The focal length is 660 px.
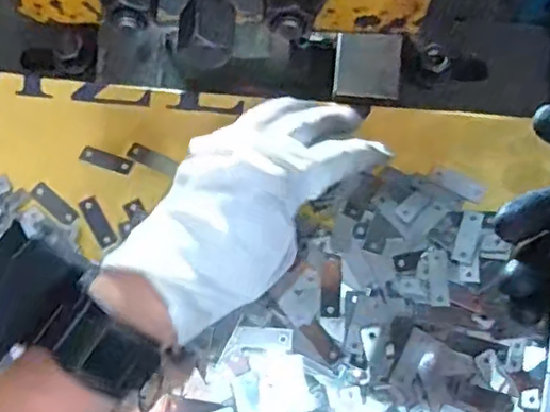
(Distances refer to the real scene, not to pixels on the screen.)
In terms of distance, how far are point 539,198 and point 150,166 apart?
237 mm

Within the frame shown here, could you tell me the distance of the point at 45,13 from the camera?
0.925 ft

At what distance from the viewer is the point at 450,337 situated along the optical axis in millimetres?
378

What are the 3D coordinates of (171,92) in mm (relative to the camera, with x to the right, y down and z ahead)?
(-65, -70, 427)

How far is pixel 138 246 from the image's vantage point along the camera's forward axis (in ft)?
1.080

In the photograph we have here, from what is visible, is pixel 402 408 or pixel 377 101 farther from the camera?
pixel 377 101

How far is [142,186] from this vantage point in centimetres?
42.5

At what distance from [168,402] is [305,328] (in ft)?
0.298

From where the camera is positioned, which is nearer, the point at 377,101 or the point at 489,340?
the point at 489,340

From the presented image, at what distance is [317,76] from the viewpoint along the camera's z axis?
44.4 cm

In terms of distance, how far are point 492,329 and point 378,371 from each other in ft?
0.232

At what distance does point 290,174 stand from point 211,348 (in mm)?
117

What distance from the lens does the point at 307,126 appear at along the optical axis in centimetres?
36.8

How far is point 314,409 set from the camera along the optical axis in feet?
1.208

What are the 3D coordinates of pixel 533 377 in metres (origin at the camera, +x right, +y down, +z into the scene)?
(0.149, 0.099, 0.372)

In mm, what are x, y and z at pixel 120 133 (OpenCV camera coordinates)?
(-99, -45, 431)

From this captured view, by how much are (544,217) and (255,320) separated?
0.544 ft

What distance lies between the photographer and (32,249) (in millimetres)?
277

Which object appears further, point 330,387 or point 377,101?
point 377,101

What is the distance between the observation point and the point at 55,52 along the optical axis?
0.445 meters
